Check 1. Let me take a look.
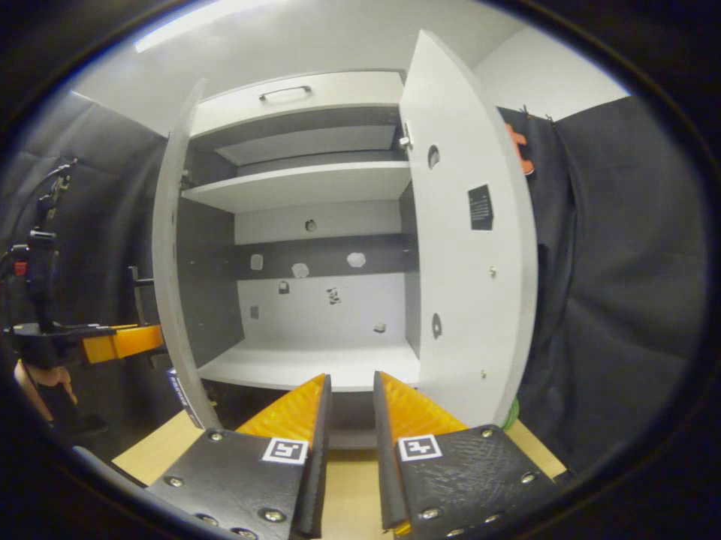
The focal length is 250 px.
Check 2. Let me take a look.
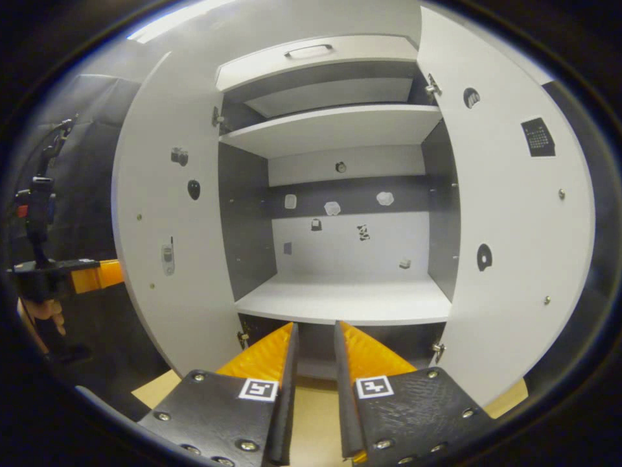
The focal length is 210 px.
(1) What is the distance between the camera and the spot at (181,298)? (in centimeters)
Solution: 29.6 centimeters
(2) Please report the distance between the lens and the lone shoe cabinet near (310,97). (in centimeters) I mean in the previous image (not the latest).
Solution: 37.3 centimeters
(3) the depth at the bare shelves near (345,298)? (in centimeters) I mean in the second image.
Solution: 48.1 centimeters
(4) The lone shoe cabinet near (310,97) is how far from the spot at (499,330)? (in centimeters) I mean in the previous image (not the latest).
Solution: 55.1 centimeters
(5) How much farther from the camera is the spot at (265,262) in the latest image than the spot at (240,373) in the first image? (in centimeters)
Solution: 20.6 centimeters
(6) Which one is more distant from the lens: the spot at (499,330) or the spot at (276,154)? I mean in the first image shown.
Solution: The spot at (276,154)
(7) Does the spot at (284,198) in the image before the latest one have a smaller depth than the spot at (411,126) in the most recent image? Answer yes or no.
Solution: No
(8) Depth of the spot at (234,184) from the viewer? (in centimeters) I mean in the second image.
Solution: 48.9 centimeters
